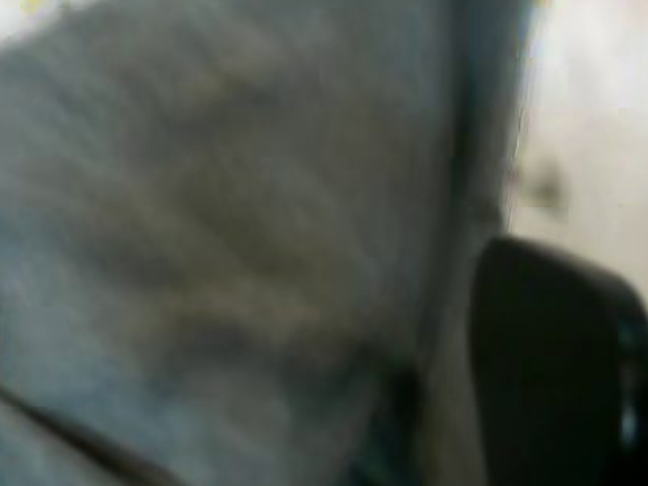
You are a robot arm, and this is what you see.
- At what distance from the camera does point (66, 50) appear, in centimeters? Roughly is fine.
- 23 centimeters
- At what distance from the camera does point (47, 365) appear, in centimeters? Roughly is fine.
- 23 centimeters
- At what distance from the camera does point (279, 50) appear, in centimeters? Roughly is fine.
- 21 centimeters
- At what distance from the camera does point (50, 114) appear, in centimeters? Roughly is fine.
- 24 centimeters
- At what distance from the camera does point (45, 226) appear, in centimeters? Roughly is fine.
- 24 centimeters
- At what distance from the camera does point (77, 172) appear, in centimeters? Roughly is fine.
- 23 centimeters
